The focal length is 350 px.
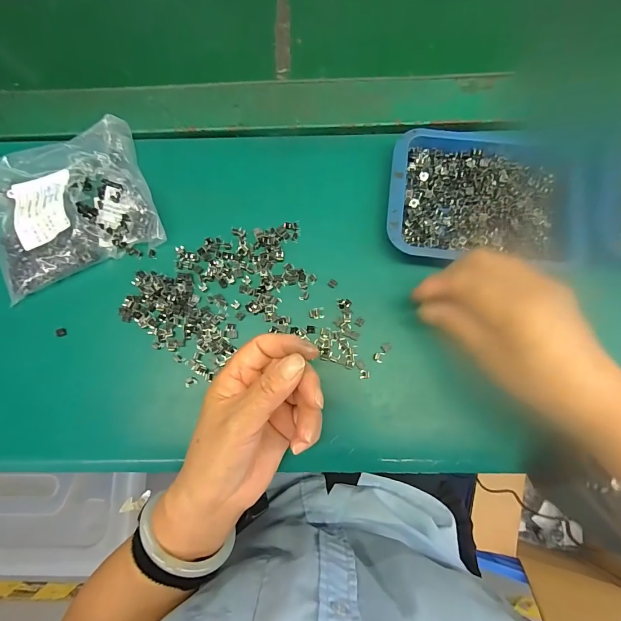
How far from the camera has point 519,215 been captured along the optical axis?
1.010 ft

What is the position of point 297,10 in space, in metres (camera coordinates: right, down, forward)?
(-0.015, -0.316, 0.380)

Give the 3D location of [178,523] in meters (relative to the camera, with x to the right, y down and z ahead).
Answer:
(-0.087, 0.140, 0.224)

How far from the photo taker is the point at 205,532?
22.9 cm

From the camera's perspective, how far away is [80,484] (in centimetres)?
58.2

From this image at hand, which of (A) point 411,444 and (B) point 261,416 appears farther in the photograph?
(A) point 411,444

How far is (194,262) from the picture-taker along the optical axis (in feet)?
1.018

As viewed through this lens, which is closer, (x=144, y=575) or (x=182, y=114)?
(x=144, y=575)

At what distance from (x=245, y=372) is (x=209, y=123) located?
0.829 ft

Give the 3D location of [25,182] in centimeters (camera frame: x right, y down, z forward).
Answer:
(-25.1, -11.2, 30.5)

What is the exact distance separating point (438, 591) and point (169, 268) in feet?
1.057

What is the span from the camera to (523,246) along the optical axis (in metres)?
0.304

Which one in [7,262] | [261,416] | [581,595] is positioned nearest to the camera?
[261,416]

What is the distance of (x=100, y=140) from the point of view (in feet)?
1.037

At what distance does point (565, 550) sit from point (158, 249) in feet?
3.707

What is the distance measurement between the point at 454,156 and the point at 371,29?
188 mm

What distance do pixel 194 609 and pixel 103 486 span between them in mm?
456

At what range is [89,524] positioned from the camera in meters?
0.584

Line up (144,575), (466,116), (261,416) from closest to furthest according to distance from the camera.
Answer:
1. (261,416)
2. (144,575)
3. (466,116)

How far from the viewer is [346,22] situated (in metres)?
0.387

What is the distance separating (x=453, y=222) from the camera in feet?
1.021

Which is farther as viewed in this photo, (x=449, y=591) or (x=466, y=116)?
(x=466, y=116)

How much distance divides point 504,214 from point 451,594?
295 mm
